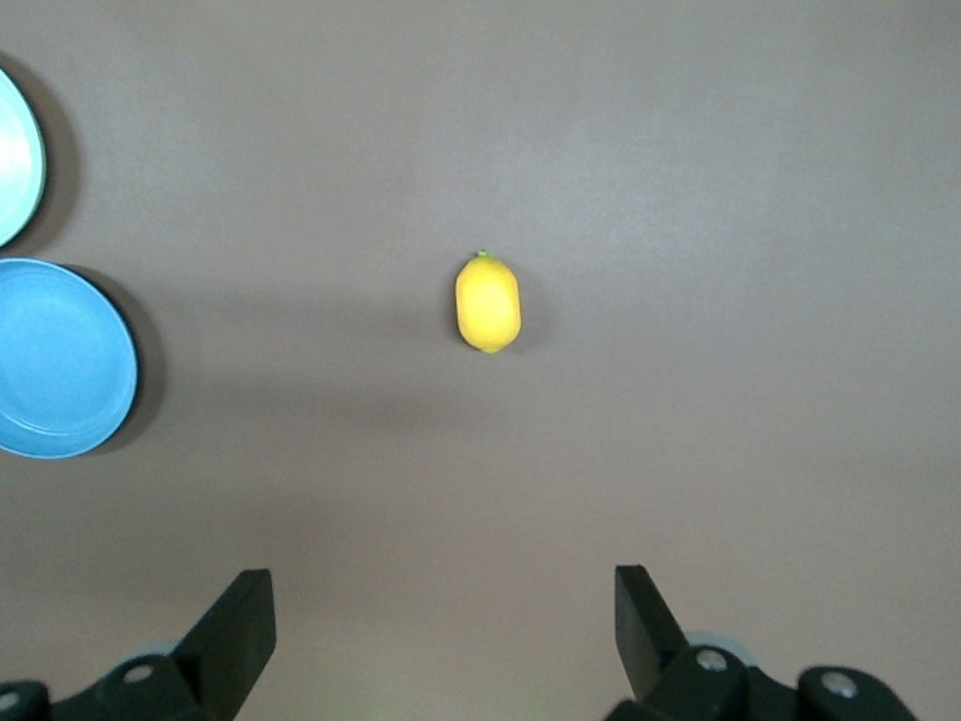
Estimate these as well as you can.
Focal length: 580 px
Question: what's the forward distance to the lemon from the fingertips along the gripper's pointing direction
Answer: 35.1 centimeters

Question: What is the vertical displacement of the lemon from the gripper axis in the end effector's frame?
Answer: 7.4 centimeters up

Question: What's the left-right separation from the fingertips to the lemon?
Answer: 1.8 centimeters to the right

